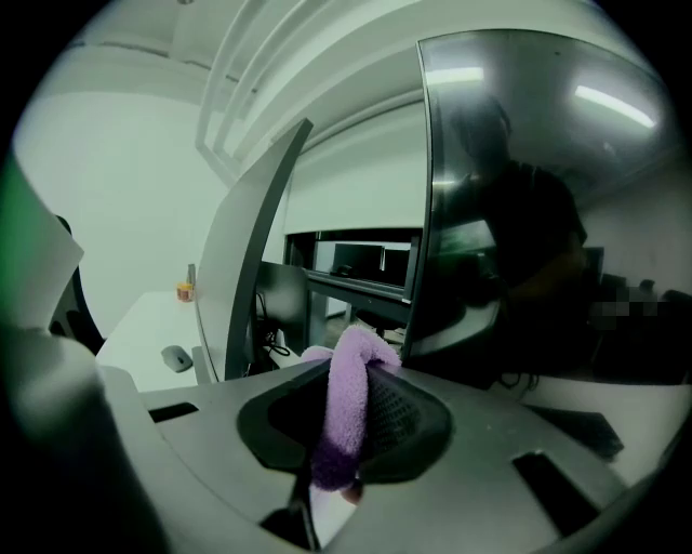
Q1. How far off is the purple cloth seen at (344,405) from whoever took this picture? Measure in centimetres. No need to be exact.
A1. 8cm

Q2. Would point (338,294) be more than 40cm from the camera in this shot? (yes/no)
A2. Yes

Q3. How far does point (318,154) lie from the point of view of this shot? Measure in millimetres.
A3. 844mm

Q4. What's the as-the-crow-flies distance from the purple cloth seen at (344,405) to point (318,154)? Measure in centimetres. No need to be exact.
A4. 115cm

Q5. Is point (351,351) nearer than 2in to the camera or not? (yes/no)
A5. No

